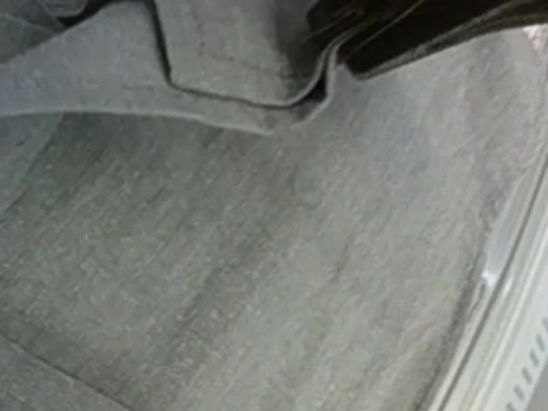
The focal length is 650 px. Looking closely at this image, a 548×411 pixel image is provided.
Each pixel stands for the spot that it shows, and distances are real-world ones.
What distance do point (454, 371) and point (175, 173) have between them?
0.177 meters

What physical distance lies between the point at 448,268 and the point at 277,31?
0.576ft

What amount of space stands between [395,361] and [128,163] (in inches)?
5.36

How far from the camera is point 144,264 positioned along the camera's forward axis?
17.4 centimetres

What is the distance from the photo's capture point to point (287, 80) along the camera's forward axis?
0.377ft

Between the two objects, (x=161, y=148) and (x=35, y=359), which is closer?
(x=35, y=359)

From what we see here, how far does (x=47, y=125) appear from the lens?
5.97 inches

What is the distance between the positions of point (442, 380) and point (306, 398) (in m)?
0.074

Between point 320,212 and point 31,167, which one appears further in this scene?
point 320,212

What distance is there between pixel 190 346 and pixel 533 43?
224mm

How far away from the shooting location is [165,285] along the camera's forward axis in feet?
0.587

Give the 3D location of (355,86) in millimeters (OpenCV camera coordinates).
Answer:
(29, -41, 227)

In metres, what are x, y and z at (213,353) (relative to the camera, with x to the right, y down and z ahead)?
(-0.017, 0.044, 0.190)

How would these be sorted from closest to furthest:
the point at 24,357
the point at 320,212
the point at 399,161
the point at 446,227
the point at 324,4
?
the point at 324,4
the point at 24,357
the point at 320,212
the point at 399,161
the point at 446,227

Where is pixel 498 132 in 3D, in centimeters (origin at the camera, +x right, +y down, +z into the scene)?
(10.1, -3.1, 28.2)

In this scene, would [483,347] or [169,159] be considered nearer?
[169,159]

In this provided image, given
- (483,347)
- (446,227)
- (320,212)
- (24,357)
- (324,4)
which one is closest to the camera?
(324,4)

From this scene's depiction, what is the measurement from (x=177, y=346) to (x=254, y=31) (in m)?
0.101

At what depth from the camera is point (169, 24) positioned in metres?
0.105

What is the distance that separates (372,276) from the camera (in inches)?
9.36

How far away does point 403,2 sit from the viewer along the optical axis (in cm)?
10.7

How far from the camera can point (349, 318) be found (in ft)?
0.753

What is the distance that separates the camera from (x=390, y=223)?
0.244 metres
